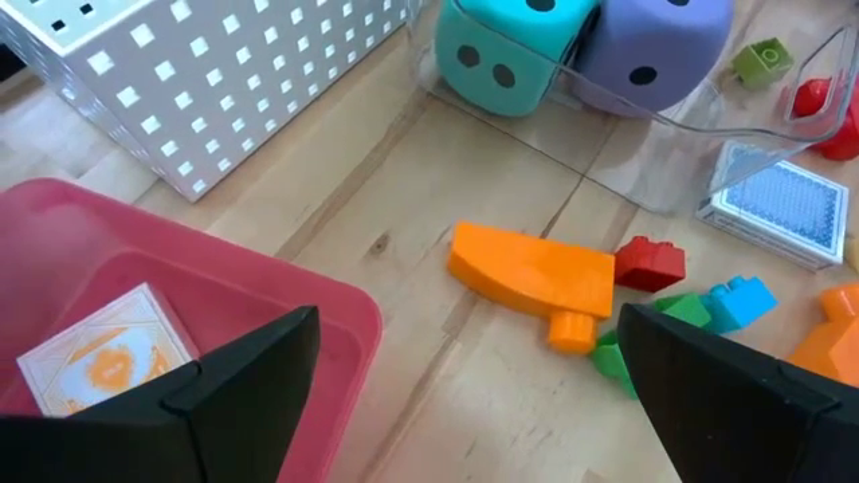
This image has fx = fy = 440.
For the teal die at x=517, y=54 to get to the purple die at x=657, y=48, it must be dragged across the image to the right.
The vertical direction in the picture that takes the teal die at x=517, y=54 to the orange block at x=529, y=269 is down.
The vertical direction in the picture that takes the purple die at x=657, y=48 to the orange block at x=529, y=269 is down.
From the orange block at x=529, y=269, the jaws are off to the left as seen in the photo.
